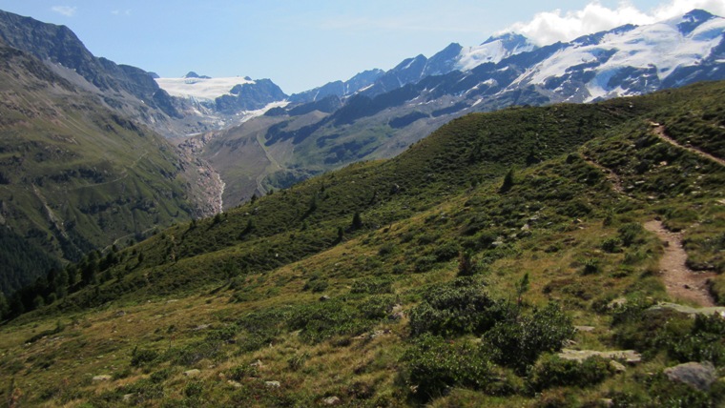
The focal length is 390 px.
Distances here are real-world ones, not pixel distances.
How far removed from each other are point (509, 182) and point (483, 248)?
17.7 metres

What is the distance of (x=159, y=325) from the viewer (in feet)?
120

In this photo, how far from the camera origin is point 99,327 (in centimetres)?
4181

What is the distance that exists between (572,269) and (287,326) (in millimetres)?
16428

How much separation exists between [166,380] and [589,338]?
18.5 metres

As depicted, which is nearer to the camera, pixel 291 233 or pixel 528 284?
pixel 528 284

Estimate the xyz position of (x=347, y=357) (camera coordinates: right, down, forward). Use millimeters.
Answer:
(-619, 6446, 16406)

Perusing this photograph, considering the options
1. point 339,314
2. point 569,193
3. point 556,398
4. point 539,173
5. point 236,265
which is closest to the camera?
point 556,398

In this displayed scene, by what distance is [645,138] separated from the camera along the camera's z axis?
39.2 m

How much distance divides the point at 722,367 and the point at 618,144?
39528 millimetres

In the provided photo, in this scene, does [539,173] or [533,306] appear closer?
[533,306]

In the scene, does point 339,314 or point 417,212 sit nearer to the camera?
point 339,314

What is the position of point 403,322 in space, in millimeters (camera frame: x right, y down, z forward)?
(1976, 5655, 18672)

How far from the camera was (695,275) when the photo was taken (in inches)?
637

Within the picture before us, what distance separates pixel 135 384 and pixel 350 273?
21383mm

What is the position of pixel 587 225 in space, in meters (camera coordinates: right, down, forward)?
(15.92, 1.52, 27.80)

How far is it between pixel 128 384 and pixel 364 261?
23.9 meters

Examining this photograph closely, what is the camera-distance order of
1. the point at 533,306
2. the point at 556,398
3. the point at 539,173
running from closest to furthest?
the point at 556,398
the point at 533,306
the point at 539,173

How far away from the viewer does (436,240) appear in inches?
1503

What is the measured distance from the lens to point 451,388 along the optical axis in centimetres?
1166

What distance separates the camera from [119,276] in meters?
71.4

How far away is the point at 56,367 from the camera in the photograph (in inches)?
1195

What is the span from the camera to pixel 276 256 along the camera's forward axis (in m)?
65.2
